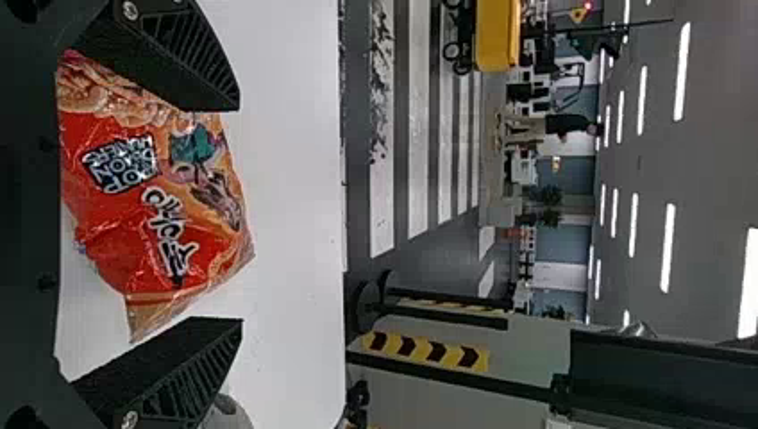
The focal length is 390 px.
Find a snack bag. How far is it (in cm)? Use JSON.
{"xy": [154, 199], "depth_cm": 27.9}
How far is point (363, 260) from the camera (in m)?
2.467
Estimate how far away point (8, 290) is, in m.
0.094
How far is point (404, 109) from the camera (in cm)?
302.4
